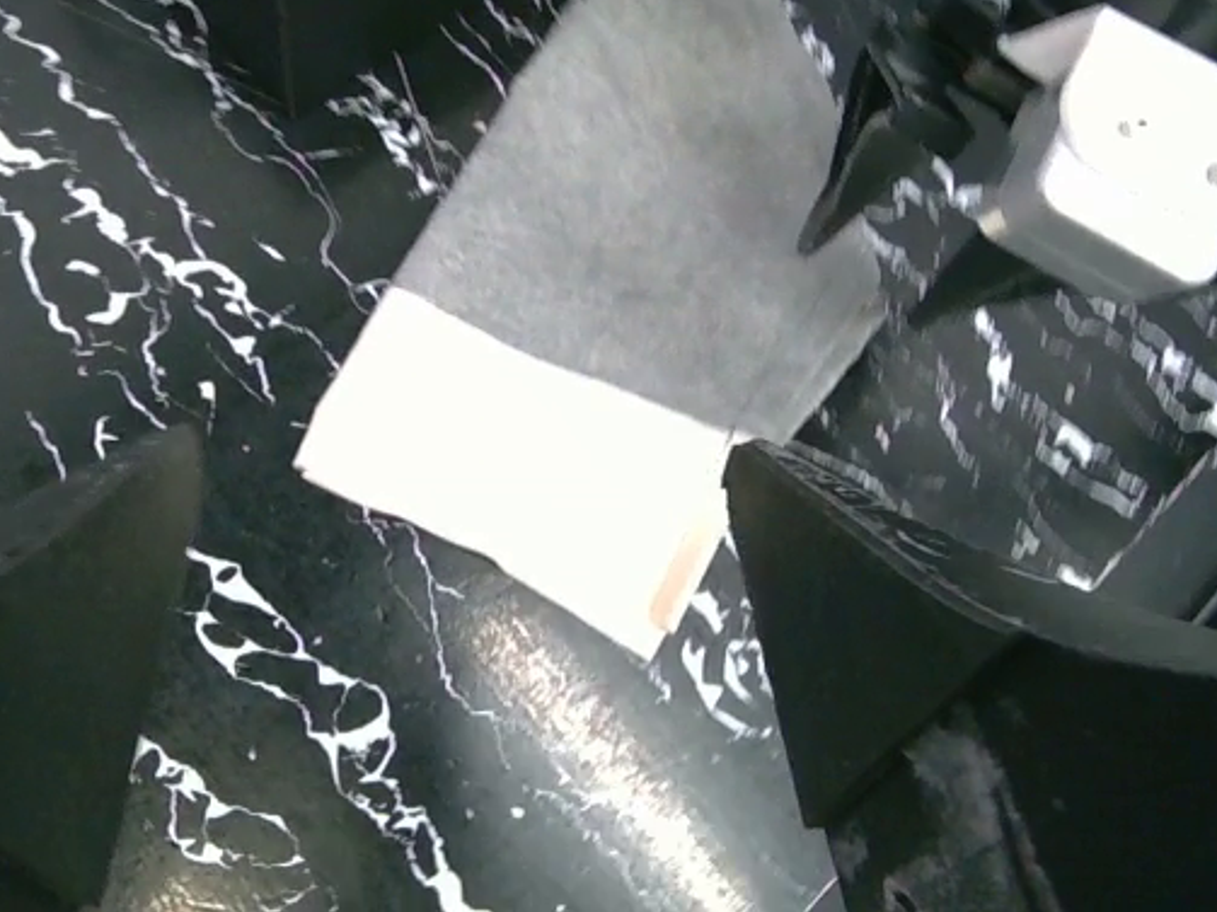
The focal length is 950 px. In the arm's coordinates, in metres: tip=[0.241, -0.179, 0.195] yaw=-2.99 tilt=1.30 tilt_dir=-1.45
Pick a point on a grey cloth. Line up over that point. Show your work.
Grey cloth: pixel (610, 235)
Spot straight below the gripper: (407, 627)
Offset right in the image ≈ 0.076 m
Offset up in the image ≈ 0.154 m
Image right, in the arm's axes = (cos(yaw), sin(yaw)) = (cos(-2.99), sin(-2.99)) = (-0.989, -0.151)
Image up, in the arm's axes = (-sin(yaw), cos(yaw)) = (0.151, -0.989)
Move = offset right × image right + offset up × image up = 0.076 × (-0.989, -0.151) + 0.154 × (0.151, -0.989) = (-0.052, -0.164) m
Goal = tip + move = (0.241, -0.179) + (-0.052, -0.164) = (0.189, -0.343) m
Distance to move = √((-0.052)² + (-0.164)²) = 0.172 m
Already lined up (within 0.02 m)? 0.172 ≥ 0.02, so no
